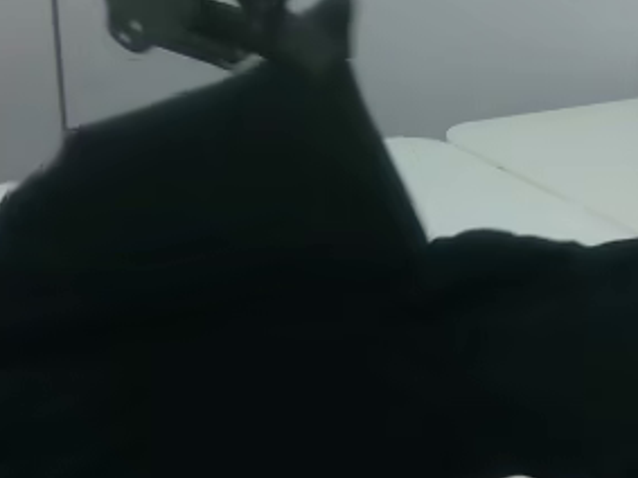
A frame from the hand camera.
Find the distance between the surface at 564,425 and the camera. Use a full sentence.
The distance from the camera to the surface at 564,425 is 482 mm.
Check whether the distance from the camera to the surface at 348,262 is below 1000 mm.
Yep.
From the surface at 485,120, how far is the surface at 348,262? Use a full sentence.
The vector from the surface at 485,120 to the surface at 348,262 has a length of 340 mm.
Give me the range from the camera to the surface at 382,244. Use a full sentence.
The depth at the surface at 382,244 is 559 mm.
